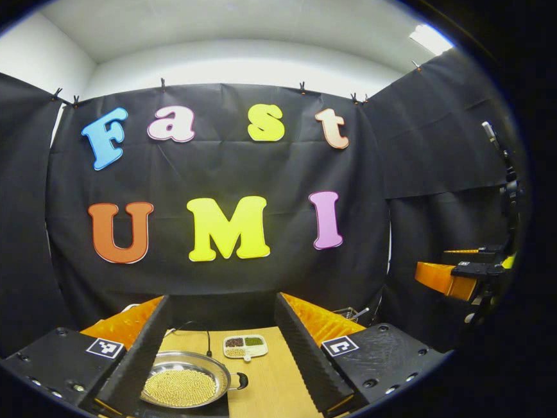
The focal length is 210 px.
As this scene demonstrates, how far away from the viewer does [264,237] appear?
853 mm

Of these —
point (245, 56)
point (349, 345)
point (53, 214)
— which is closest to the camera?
point (349, 345)

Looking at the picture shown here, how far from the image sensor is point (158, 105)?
73.6 centimetres

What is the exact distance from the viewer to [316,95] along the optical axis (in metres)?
1.038

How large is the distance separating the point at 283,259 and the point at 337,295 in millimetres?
401

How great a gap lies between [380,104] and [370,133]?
240 mm

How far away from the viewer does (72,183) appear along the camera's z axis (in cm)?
56.4

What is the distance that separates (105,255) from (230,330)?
0.678 meters

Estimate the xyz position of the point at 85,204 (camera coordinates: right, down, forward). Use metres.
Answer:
(-0.818, -0.025, 0.590)

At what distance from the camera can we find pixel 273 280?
852mm

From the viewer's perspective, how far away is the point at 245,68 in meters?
0.947

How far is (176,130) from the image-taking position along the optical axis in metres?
0.758

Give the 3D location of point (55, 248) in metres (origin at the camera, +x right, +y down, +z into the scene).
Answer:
(-1.003, 0.217, 0.500)

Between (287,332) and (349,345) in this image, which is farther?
(287,332)

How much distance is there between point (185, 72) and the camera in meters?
0.830

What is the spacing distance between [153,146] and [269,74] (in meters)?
0.840

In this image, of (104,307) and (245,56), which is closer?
(104,307)
